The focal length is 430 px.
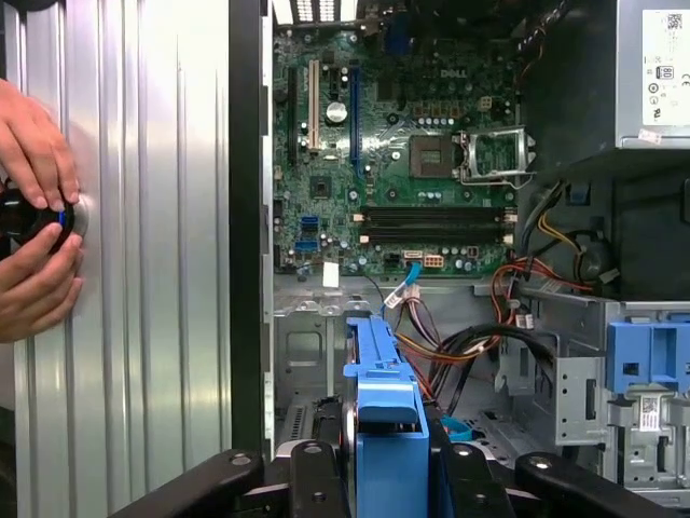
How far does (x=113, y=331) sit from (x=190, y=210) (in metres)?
0.147

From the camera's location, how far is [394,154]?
421 millimetres

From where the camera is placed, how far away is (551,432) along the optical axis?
0.294 m

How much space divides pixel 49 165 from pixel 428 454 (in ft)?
1.384

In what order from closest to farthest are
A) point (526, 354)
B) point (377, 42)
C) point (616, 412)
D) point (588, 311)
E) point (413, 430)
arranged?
point (413, 430) → point (616, 412) → point (588, 311) → point (526, 354) → point (377, 42)

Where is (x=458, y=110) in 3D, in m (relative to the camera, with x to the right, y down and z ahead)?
(0.112, -0.151, 0.418)

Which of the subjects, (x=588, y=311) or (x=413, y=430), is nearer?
(x=413, y=430)

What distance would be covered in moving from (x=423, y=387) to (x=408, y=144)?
9.20 inches

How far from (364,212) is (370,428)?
0.310 metres

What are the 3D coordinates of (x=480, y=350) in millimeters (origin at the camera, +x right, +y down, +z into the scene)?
(124, 79, 391)

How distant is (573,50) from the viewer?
33.6 centimetres

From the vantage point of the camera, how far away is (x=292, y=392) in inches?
17.32

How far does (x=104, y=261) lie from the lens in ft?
1.428

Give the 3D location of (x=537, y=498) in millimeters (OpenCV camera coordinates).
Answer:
(46, 56, 102)

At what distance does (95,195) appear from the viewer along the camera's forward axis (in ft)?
1.419

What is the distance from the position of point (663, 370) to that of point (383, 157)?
0.942 feet

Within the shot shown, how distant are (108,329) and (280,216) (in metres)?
0.216

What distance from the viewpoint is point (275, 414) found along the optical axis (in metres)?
0.431

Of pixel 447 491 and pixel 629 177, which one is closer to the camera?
pixel 447 491

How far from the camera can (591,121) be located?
0.314 metres

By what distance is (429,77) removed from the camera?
1.384 feet

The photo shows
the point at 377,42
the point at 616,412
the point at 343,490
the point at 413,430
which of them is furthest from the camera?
the point at 377,42

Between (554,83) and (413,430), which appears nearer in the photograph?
(413,430)
